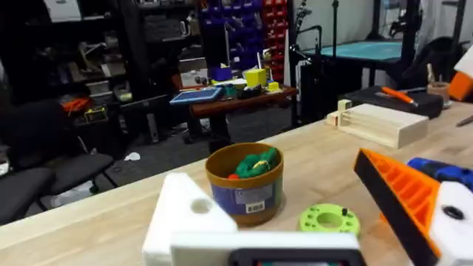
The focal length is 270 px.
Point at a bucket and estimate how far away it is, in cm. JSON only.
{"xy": [247, 199], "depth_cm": 42.6}
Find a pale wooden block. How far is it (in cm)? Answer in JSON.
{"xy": [380, 121], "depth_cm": 68.5}
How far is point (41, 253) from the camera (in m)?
0.458
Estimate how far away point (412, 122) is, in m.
0.643
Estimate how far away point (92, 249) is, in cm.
45.1
